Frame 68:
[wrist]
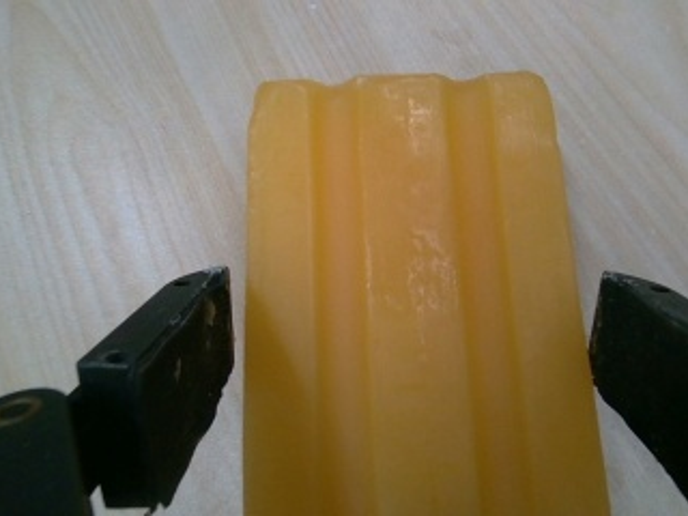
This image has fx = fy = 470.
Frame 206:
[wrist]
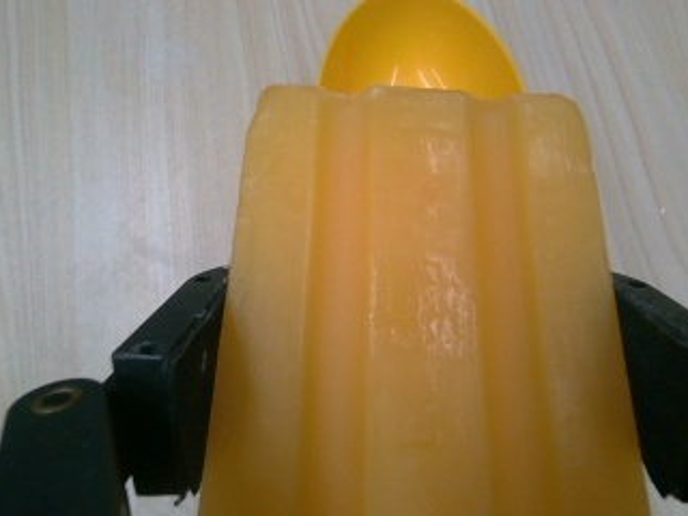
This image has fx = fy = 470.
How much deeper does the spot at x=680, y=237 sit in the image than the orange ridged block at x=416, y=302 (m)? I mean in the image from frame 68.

0.031

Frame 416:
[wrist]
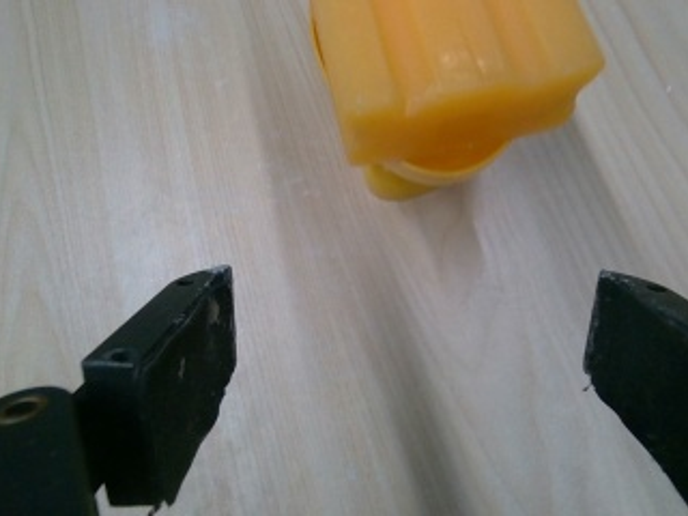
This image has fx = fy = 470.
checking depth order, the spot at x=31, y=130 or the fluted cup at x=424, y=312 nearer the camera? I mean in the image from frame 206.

fluted cup at x=424, y=312

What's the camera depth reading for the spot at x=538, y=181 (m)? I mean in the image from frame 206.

0.084

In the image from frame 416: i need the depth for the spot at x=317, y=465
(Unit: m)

0.172

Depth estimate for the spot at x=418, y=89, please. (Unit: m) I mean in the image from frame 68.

0.110

